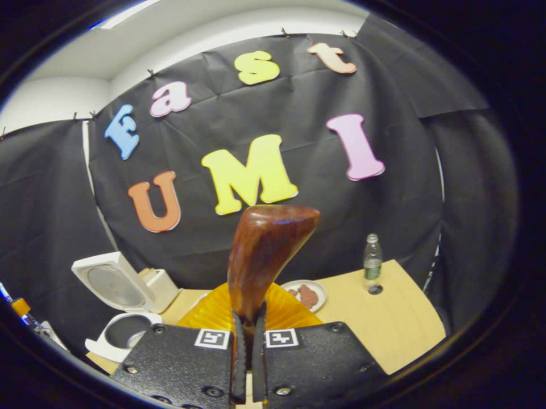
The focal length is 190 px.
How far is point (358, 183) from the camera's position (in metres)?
0.699

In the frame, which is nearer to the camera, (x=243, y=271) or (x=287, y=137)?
(x=243, y=271)

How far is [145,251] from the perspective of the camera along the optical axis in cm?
78.2

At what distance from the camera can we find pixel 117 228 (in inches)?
29.40

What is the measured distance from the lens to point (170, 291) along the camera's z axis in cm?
66.3

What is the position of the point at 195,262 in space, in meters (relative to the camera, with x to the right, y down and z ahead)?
(-0.364, 0.321, 0.787)

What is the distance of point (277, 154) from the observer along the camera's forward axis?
736 mm

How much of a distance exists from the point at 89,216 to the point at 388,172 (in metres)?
1.512

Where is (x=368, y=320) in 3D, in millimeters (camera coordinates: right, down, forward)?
(292, 367, 368)

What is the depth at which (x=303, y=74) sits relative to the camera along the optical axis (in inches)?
26.45

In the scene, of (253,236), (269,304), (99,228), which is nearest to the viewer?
(253,236)

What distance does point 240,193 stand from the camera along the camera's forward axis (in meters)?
0.759

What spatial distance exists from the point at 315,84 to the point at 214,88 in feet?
1.619

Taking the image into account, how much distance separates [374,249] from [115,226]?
1.215m

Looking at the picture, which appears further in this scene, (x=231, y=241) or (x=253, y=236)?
(x=231, y=241)

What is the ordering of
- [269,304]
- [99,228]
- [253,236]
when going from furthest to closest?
[99,228]
[269,304]
[253,236]

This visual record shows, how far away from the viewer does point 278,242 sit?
0.252 ft

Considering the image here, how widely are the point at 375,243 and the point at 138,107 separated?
1.305m

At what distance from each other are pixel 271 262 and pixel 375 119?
87.6 cm

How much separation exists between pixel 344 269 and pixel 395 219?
0.351 meters

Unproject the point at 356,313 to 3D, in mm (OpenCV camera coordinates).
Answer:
(270, 364, 416)

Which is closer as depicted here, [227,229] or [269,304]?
[269,304]

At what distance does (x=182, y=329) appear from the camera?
57mm
